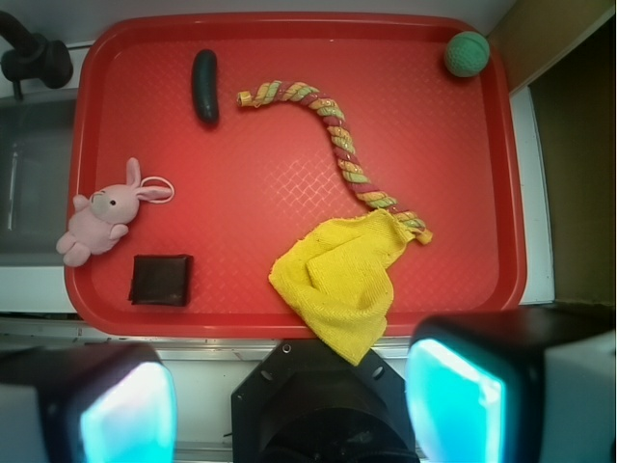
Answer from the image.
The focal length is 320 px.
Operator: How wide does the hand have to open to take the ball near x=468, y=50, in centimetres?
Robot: Maybe 4.1 centimetres.
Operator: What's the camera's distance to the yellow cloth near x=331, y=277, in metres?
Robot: Approximately 0.269 metres.
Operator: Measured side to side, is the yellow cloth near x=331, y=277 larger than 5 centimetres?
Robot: Yes.
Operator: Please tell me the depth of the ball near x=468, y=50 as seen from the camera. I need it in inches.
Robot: The camera is 11.1 inches from the ball near x=468, y=50.
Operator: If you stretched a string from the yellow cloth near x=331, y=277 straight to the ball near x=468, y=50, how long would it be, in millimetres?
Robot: Approximately 246 millimetres.
